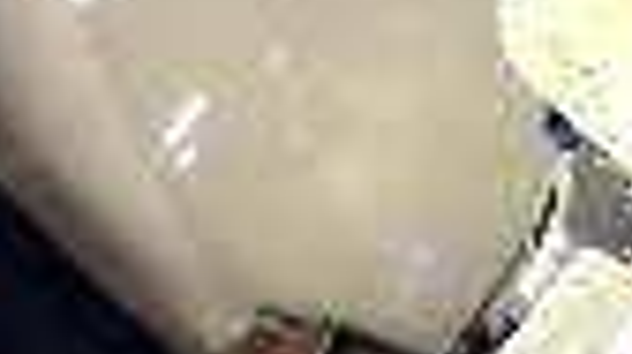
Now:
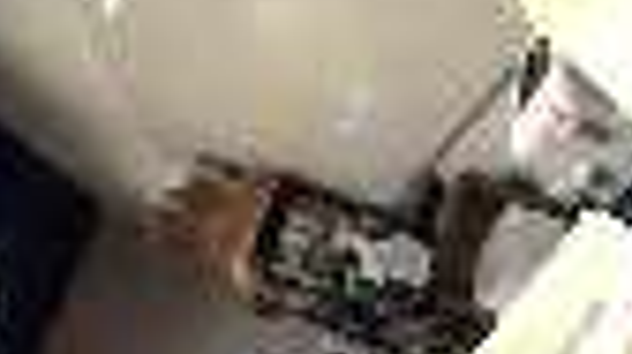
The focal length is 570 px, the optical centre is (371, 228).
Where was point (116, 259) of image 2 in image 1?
out of view
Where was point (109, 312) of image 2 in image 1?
out of view
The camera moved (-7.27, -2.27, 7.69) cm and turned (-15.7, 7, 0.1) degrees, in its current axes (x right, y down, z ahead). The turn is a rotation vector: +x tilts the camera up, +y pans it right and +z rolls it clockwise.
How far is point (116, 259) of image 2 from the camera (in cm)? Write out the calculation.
In image 1: out of view, so can't triangulate
Estimated depth: about 628.7 cm
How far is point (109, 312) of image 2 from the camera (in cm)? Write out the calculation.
In image 1: out of view, so can't triangulate
Estimated depth: about 605.2 cm
